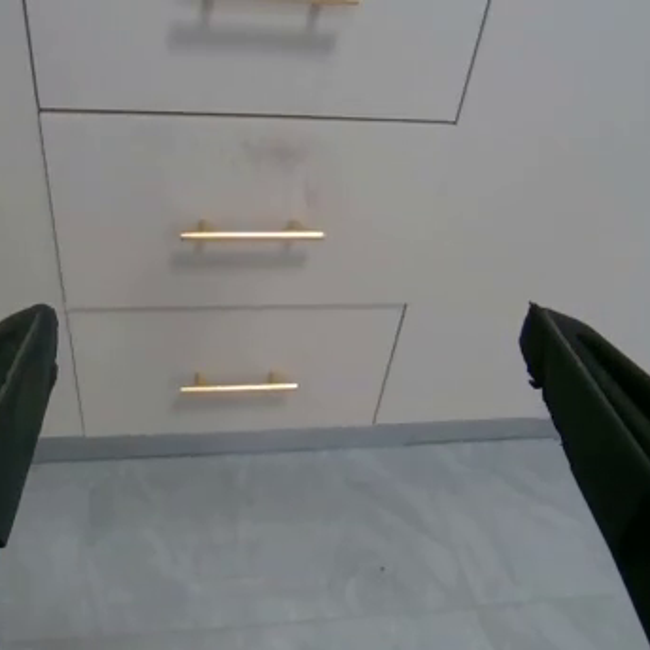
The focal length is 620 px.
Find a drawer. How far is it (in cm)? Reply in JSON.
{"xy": [144, 350], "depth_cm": 72.2}
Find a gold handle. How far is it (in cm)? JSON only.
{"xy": [278, 386], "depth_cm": 75.5}
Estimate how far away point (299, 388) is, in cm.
78.4
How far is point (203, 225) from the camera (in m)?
0.63
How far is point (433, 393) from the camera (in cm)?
82.6
